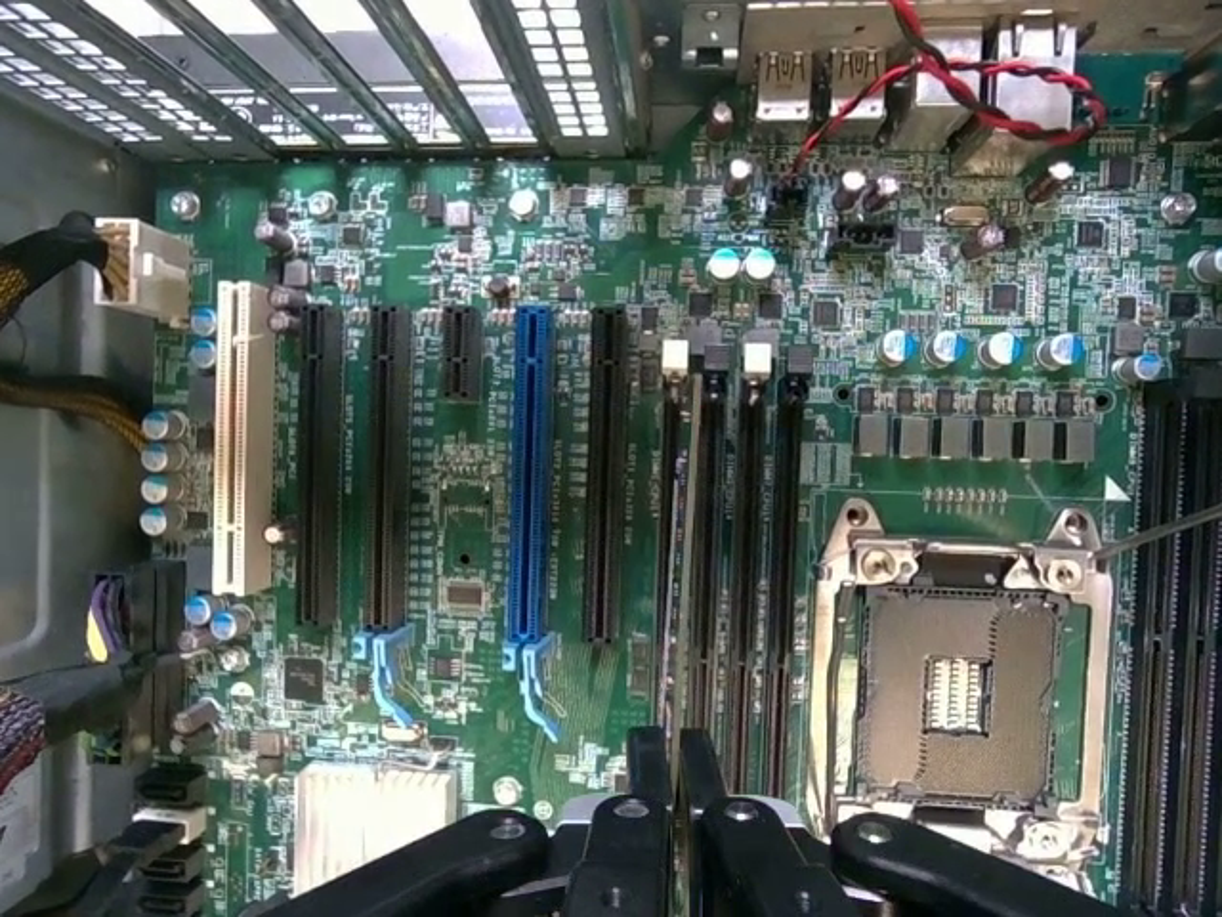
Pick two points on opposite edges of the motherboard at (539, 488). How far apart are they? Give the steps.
Actual size ~ 27.5 cm
Opposite edges: (145, 496), (1155, 476)
Apparent size = sqrt((1155 - 145)**2 + (496 - 476)**2) = 1010 px
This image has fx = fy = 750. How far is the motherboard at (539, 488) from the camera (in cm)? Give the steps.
Depth = focal length * actual size / apparent size = 750 * 27.5 / 1010 = 20.4 cm
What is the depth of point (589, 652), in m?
0.211
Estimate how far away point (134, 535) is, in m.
0.220
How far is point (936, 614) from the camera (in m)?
0.200
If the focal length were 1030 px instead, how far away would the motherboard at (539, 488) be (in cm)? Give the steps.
Depth = focal length * actual size / apparent size = 1030 * 27.5 / 1010 = 28.0 cm
